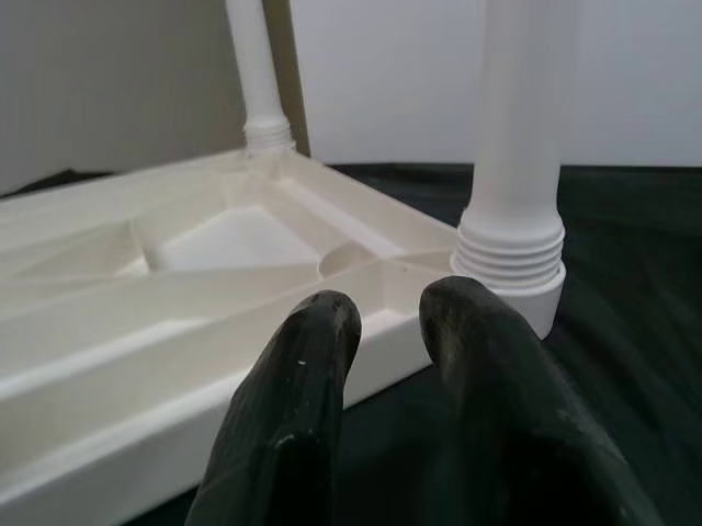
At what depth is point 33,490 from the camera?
0.132 meters

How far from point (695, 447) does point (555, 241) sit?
8.9 centimetres

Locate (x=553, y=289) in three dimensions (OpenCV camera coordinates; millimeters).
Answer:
(90, 14, 197)

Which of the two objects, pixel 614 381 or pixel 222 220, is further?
pixel 222 220

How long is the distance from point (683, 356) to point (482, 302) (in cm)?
18.0

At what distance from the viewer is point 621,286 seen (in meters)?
0.257

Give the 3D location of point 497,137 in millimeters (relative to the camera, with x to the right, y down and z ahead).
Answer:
(59, -48, 177)

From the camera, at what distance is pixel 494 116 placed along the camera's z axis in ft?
0.574

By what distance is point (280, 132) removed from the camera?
38.1 cm

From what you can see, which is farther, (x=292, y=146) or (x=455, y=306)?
(x=292, y=146)

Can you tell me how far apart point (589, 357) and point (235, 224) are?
26.9cm

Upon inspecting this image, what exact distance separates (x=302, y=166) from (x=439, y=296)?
11.43 inches

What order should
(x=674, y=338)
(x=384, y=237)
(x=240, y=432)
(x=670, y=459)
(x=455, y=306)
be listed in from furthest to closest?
(x=384, y=237) → (x=674, y=338) → (x=670, y=459) → (x=455, y=306) → (x=240, y=432)

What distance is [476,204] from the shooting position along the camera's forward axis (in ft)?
0.645

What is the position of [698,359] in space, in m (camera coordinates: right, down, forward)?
(0.156, 0.046, 0.198)

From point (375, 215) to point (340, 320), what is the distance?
0.720 ft

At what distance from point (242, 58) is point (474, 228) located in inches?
10.71

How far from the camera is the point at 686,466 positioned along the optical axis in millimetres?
151

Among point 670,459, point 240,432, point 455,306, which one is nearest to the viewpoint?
point 240,432

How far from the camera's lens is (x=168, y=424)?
5.76 inches

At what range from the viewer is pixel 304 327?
0.253 ft

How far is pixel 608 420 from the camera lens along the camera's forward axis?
0.171 metres

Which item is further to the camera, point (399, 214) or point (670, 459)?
point (399, 214)
